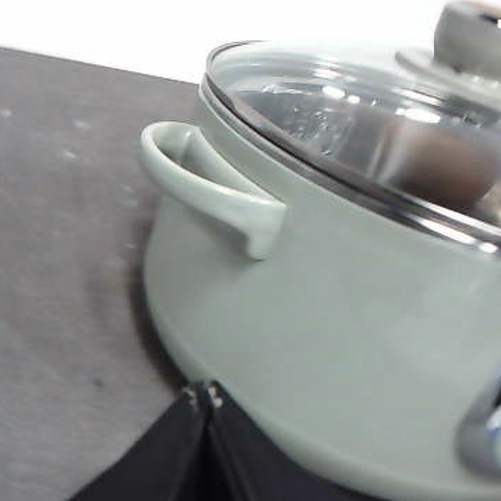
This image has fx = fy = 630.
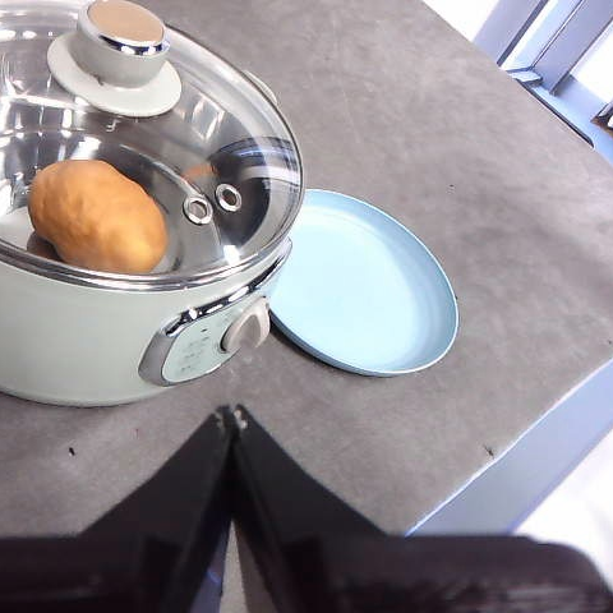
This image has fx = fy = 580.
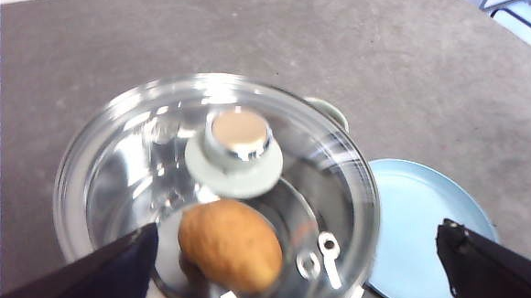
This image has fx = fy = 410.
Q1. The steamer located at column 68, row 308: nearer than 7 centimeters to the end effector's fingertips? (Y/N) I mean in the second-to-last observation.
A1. N

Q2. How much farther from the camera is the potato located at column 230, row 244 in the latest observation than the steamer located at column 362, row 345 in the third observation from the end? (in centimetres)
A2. 9.8 centimeters

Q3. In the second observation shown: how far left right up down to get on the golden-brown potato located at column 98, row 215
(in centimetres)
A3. 7.5 centimeters to the left; 0.5 centimeters up

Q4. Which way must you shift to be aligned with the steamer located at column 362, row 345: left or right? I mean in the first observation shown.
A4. right

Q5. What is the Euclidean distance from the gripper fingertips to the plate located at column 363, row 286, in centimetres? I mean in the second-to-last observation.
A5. 40.2 centimeters

